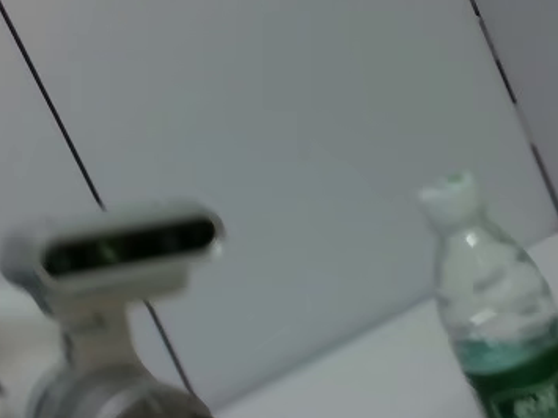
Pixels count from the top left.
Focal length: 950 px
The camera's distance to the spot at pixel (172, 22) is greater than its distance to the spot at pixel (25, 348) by 13.7 inches.
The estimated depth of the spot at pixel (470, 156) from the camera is 36.1 inches.
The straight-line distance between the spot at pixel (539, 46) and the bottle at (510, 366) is 17.3 inches.
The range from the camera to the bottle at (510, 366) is 18.9 inches.
